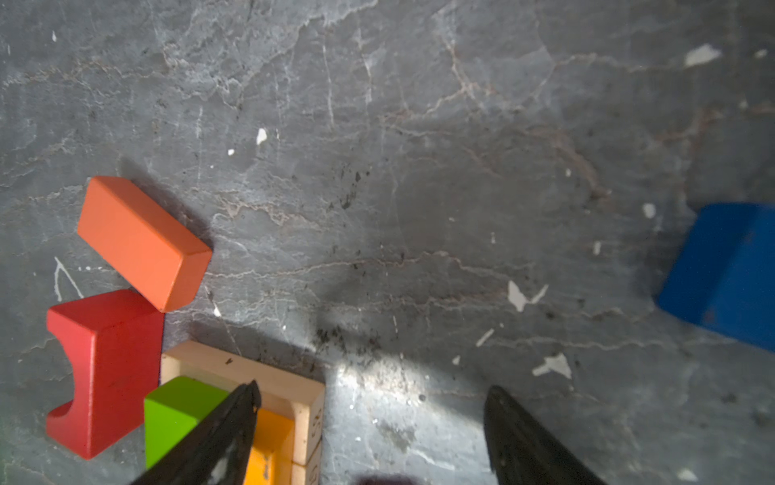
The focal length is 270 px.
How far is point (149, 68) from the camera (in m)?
0.124
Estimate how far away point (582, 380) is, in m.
0.088
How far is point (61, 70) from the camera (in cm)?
14.0
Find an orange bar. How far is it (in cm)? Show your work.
Position in the image: (143, 243)
Endpoints: (86, 194), (197, 290)
Size in the image = sqrt((197 - 86)**2 + (290 - 194)**2) = 147 px
True size ~ 6.3 cm
Distance = focal length * true size / size in the image = 270 * 6.3 / 147 = 11.6 cm
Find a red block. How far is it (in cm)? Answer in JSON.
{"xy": [109, 327], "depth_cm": 11.4}
